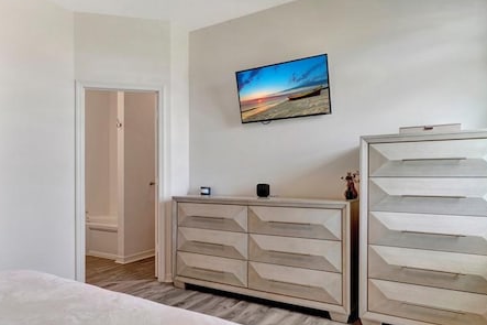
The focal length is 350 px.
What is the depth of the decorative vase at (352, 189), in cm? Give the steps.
Opposite edges: (349, 179), (351, 200)
True size: about 17.2 cm
Size in pixels = sqrt((351 - 349)^2 + (200 - 179)^2) = 21 px
Distance = focal length * true size / size in pixels = 350 * 17.2 / 21 = 286.7 cm
